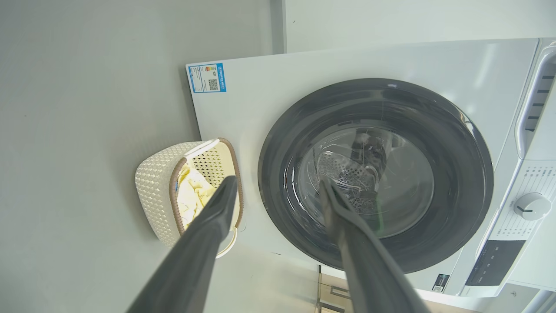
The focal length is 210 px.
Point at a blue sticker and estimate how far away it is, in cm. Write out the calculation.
Position in the image: (207, 78)
Edge pixels: (205, 64), (208, 92)
Size in pixels = √((208 − 205)² + (92 − 64)²) = 28 px
Physical size ≈ 6.2 cm
Distance = focal length × physical size / size in pixels = 210 × 6.2 / 28 = 46.5 cm
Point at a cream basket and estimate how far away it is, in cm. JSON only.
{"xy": [157, 166], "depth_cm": 41.3}
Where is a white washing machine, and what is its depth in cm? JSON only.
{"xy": [406, 120], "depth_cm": 38.6}
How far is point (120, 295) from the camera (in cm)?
46.3
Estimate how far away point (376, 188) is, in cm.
50.6
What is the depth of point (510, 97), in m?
0.35
